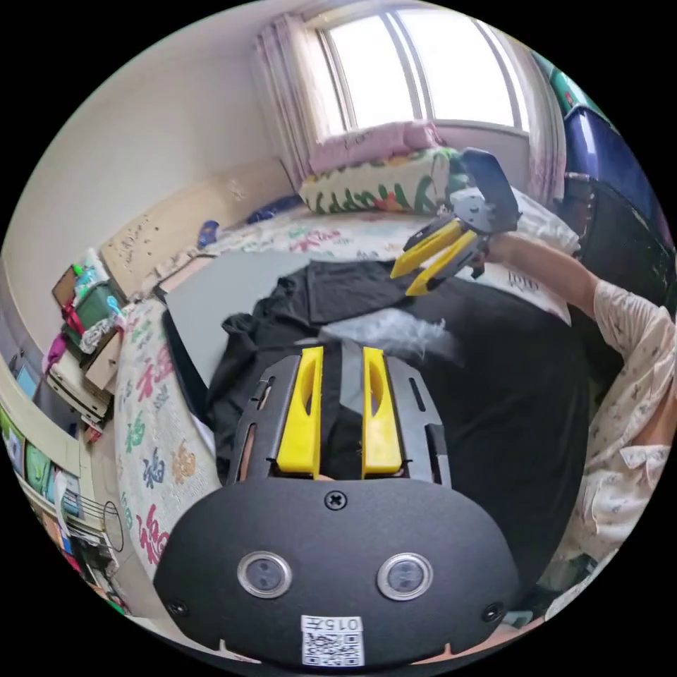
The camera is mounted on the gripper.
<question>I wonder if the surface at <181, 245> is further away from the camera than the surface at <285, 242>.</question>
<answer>Yep.</answer>
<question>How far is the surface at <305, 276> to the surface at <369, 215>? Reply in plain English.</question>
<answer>Around 84.0 centimeters, point to point.</answer>
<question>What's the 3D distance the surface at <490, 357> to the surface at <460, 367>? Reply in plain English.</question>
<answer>Roughly 6.8 centimeters in a straight line.</answer>
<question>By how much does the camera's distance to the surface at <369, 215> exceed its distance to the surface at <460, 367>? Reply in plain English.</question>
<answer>It's 79.8 centimeters deeper.</answer>
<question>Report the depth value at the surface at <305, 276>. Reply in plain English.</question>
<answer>59.7 centimeters, roughly.</answer>
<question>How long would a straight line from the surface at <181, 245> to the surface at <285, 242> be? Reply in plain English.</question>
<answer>164.9 centimeters or so.</answer>
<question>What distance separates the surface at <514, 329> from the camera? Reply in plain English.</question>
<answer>The camera is 32.3 centimeters from the surface at <514, 329>.</answer>
